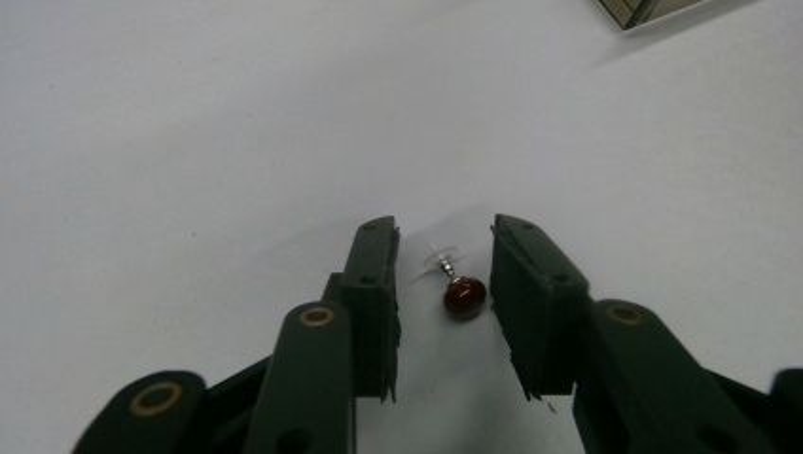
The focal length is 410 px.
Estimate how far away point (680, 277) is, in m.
0.114
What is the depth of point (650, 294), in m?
0.113
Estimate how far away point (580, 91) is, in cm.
13.6
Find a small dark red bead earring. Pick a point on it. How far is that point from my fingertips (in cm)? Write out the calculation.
Where the fingertips would meet: at (436, 254), depth ≈ 11.4 cm
Small dark red bead earring: at (464, 296), depth ≈ 10.7 cm
Forward = object depth - fingertip depth = 10.7 - 11.4 = -0.7 cm
Right of the fingertips ≈ 0.7 cm
Down from the fingertips ≈ 1.0 cm
Total distance = √(forward² + right² + down²) = √((-0.7)² + 0.7² + 1.0²) = 1.4 cm
